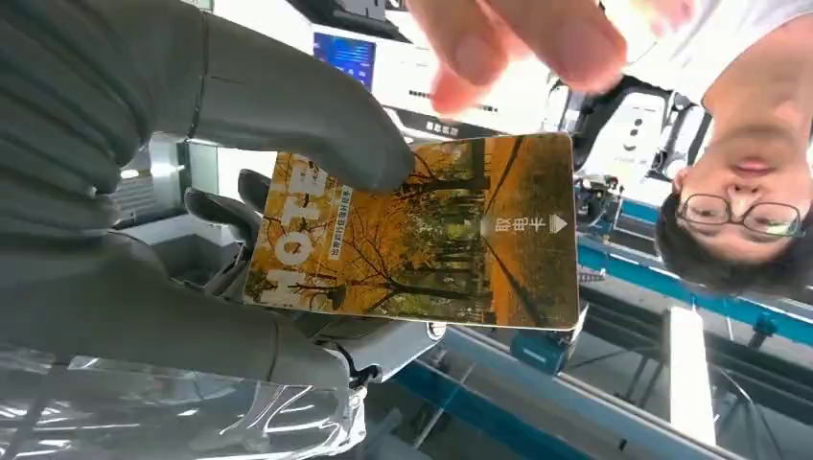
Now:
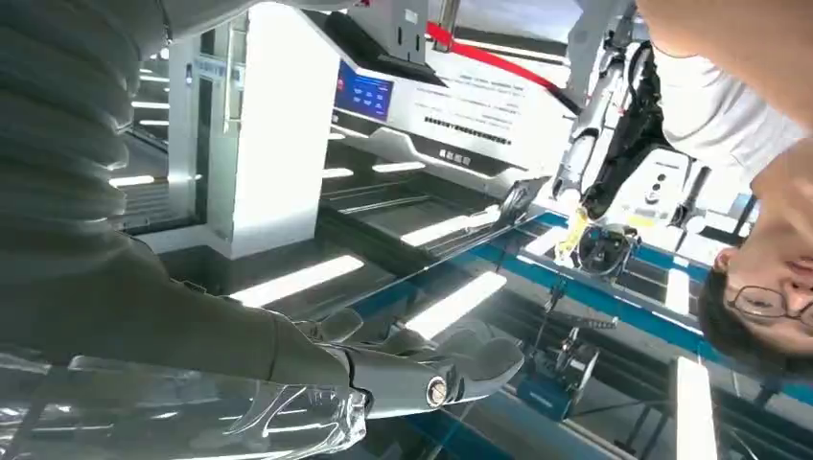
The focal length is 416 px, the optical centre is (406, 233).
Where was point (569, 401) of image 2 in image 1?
[561, 354]
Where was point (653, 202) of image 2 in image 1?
[631, 149]
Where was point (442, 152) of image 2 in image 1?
[429, 125]
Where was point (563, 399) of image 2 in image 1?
[555, 352]
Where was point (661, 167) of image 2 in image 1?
[637, 111]
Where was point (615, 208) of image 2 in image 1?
[593, 158]
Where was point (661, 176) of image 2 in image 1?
[637, 121]
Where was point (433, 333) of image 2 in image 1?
hidden
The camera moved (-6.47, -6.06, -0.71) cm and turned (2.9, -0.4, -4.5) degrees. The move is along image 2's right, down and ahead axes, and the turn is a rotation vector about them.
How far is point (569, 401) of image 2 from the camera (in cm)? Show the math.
In image 1: (561, 354)
Lens distortion: small
Without the rotation = (561, 354) rotated by (-2.9, 0.4, 4.5) degrees = (556, 390)
Shift in x = 556 - 569 = -13 px
Pixels from centre = 556 - 406 = 150 px
Depth = (focal length * move right - pixels from centre * move ahead) / shift = (416 * (-6.47) - 150 * (-0.71)) / (-13) = (-2691.52 - (-106.5)) / (-13) = -2585.02 / (-13) = 198.8 cm
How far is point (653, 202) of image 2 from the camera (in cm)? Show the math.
In image 1: (631, 149)
Lens distortion: small
Without the rotation = (631, 149) rotated by (-2.9, 0.4, 4.5) degrees = (638, 188)
Shift in x = 638 - 653 = -15 px
Pixels from centre = 638 - 406 = 232 px
Depth = (focal length * move right - pixels from centre * move ahead) / shift = (416 * (-6.47) - 232 * (-0.71)) / (-15) = (-2691.52 - (-164.72)) / (-15) = -2526.8 / (-15) = 168.5 cm
